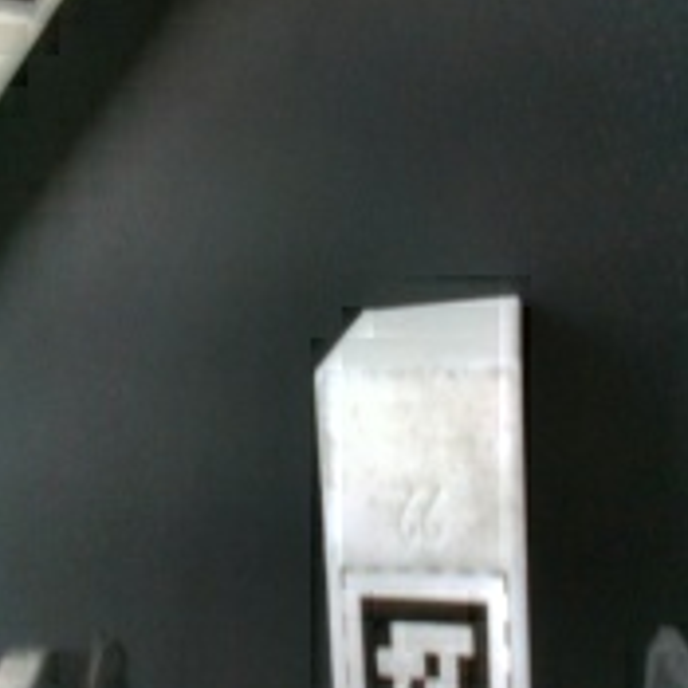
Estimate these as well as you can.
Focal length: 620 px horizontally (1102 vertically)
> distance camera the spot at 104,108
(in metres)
0.132 m from the camera.
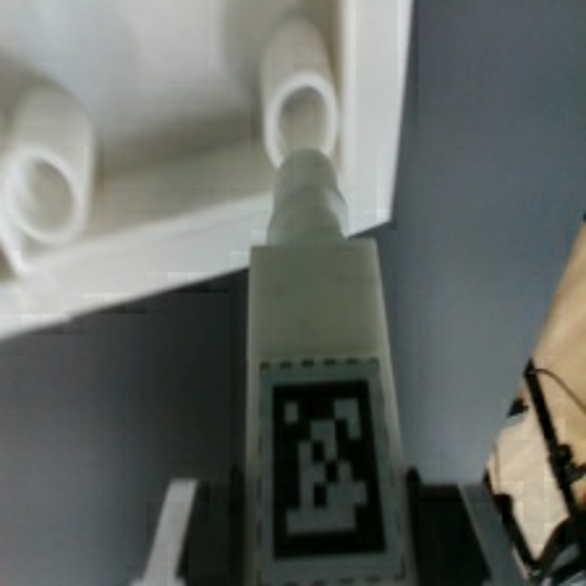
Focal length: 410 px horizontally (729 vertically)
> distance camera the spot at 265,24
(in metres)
0.192 m from the camera.
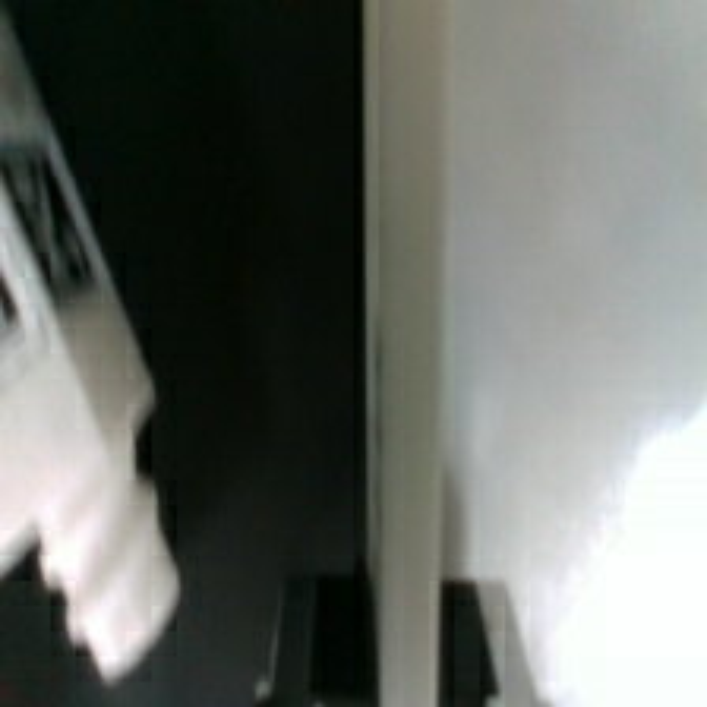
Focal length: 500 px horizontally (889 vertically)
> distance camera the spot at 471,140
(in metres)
0.099 m from the camera.
